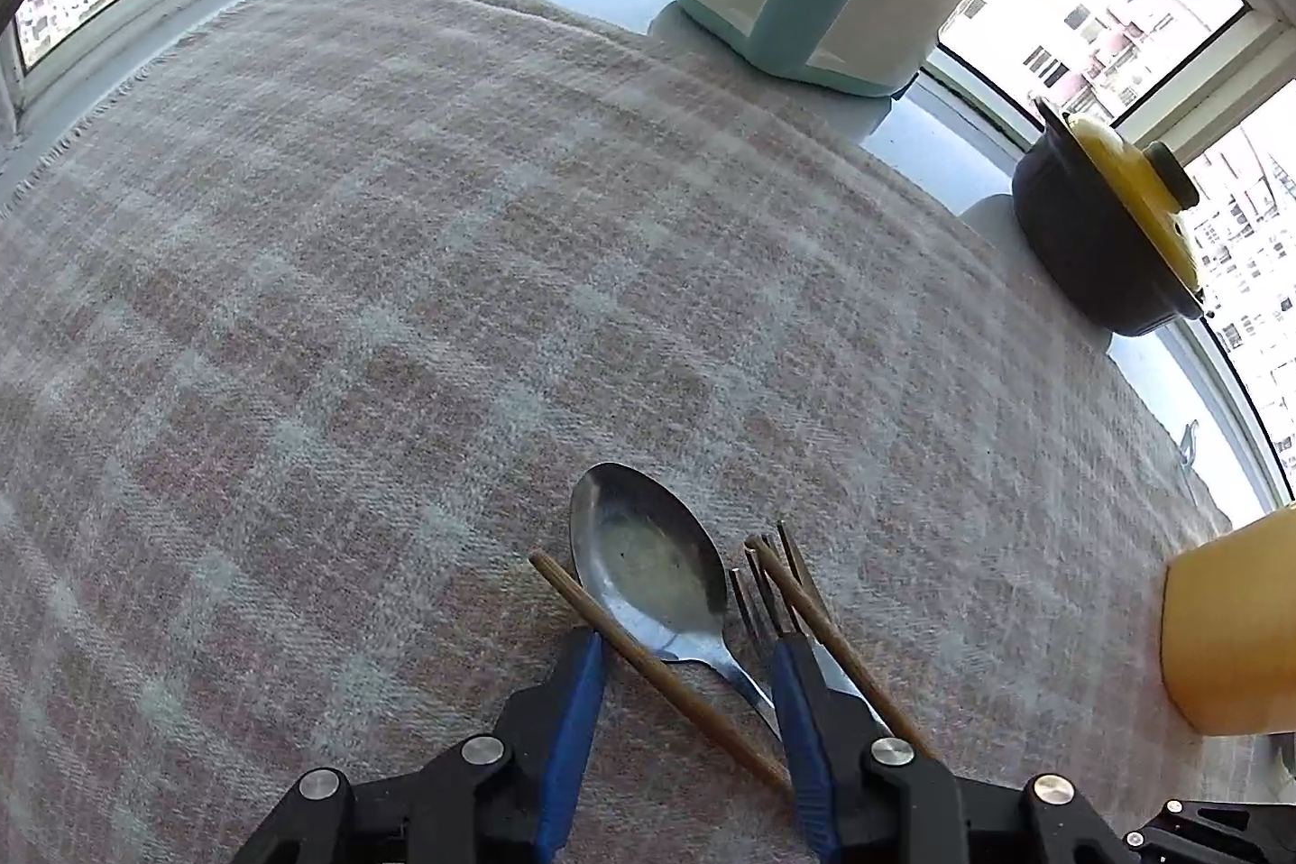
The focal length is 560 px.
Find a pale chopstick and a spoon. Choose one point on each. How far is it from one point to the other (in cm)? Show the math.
Pale chopstick: at (704, 715), depth ≈ 12.5 cm
Spoon: at (644, 556), depth ≈ 12.2 cm
Gap in the image plane ≈ 4.1 cm
Depth gap = 12.5 − 12.2 = 0.3 cm
Total distance = √(gap in the image plane² + depth gap²) = √(4.1² + 0.3²) = 4.1 cm
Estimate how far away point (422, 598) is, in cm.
11.5
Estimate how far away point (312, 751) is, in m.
0.10
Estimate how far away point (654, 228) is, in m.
0.17
